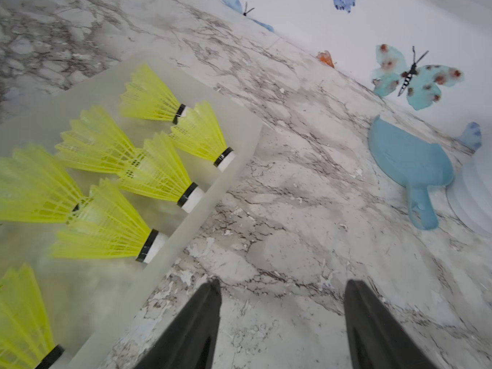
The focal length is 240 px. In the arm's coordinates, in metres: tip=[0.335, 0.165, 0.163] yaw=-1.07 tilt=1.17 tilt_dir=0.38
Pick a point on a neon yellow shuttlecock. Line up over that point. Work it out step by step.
Neon yellow shuttlecock: pixel (29, 191)
Going straight down, the gripper lands at: (228, 338)
Error right in the picture ≈ -0.165 m
Error up in the picture ≈ 0.074 m
Picture right, in the arm's axes = (cos(yaw), sin(yaw)) = (cos(-1.07), sin(-1.07)) = (0.480, -0.877)
Picture up, in the arm's axes = (-sin(yaw), cos(yaw)) = (0.877, 0.480)
Move = error right × picture right + error up × picture up = -0.165 × (0.480, -0.877) + 0.074 × (0.877, 0.480) = (-0.014, 0.180) m
Goal = tip + move = (0.335, 0.165) + (-0.014, 0.180) = (0.321, 0.345) m
Length of the move = √((-0.014)² + 0.180²) = 0.181 m
Lined up already (within 0.02 m)? 0.181 ≥ 0.02, so no
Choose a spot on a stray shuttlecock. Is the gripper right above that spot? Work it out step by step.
Stray shuttlecock: pixel (106, 231)
Going straight down, the gripper lands at: (228, 338)
Error right in the picture ≈ -0.107 m
Error up in the picture ≈ 0.055 m
Picture right, in the arm's axes = (cos(yaw), sin(yaw)) = (cos(-1.07), sin(-1.07)) = (0.480, -0.877)
Picture up, in the arm's axes = (-sin(yaw), cos(yaw)) = (0.877, 0.480)
Move = error right × picture right + error up × picture up = -0.107 × (0.480, -0.877) + 0.055 × (0.877, 0.480) = (-0.003, 0.120) m
Goal = tip + move = (0.335, 0.165) + (-0.003, 0.120) = (0.332, 0.285) m
Length of the move = √((-0.003)² + 0.120²) = 0.120 m
Lined up (within 0.02 m)? 0.120 ≥ 0.02, so no
